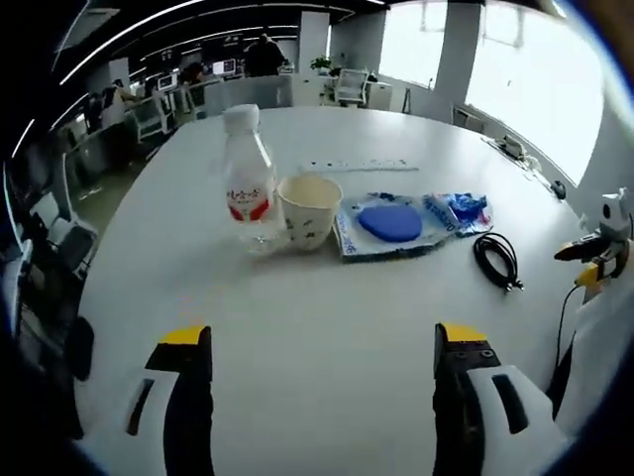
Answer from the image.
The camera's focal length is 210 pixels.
How much distance separates the camera from the point at [402, 298] (centimeters)? Format: JSON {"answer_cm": 23.1}
the depth at the point at [351, 185] (centimeters)? Format: JSON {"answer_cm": 38.3}
Depth to the point at [252, 266], please. (Unit: centimeters) Format: JSON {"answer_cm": 24.8}
How far away does the point at [275, 226] sit from the point where this was shot (centimeters)? Format: JSON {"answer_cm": 23.7}
Estimate how far the point at [402, 298] lies from the point at [351, 185] in the physical scene. (Unit: centimeters) Format: JSON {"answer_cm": 23.1}
depth of the point at [230, 276]
(Unit: centimeters) Format: JSON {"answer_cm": 23.5}
